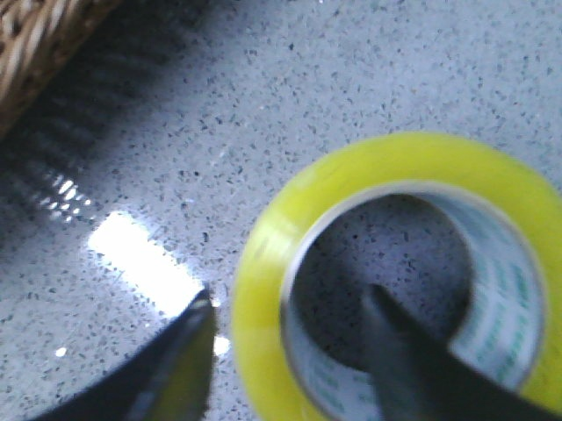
1. To aim at the brown basket at (41, 31), where should the TCP go, across and up or down?
Left: 0.07 metres / up: 0.07 metres
